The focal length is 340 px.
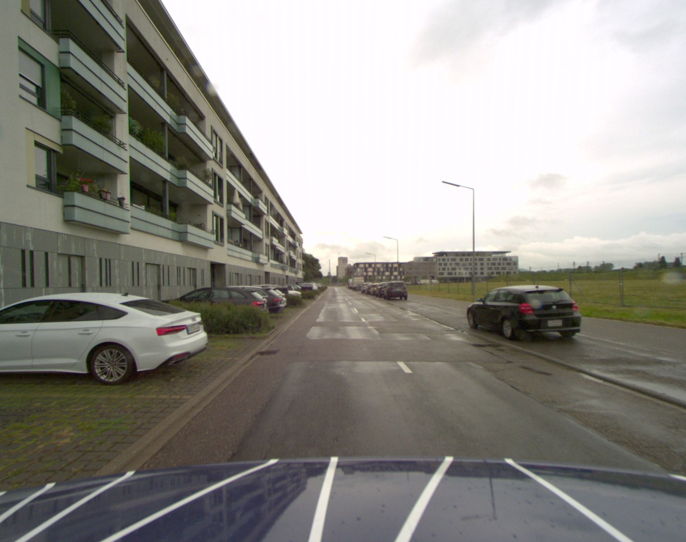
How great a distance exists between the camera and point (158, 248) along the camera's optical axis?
19.0m

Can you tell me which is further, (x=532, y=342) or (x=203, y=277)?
(x=203, y=277)

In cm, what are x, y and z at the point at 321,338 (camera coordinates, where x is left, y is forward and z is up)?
(67, 1013, -205)

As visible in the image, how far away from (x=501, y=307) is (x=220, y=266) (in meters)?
26.6

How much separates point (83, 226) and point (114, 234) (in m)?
1.82

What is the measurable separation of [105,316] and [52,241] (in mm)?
9451

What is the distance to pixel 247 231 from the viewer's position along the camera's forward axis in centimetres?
4026

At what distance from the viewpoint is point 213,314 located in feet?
33.2

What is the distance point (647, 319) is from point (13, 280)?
2119 cm

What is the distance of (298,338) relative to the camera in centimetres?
1038

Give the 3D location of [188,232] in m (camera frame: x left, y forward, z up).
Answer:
(10.15, 22.22, 2.49)

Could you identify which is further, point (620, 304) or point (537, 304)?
point (620, 304)

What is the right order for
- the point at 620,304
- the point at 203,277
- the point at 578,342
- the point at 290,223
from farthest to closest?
the point at 290,223 > the point at 203,277 > the point at 620,304 > the point at 578,342

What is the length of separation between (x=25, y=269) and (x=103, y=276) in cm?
367

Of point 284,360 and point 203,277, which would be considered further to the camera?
point 203,277

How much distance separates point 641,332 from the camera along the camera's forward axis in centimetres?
1007

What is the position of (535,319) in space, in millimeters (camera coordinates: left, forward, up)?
(-4762, 8474, -1220)

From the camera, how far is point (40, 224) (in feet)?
37.4

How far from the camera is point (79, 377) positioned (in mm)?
4952

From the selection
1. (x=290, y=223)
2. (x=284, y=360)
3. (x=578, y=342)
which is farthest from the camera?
(x=290, y=223)

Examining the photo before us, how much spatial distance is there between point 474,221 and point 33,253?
2470 cm

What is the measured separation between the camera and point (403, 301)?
28.1 m

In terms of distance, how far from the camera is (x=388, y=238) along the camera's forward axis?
55.0m
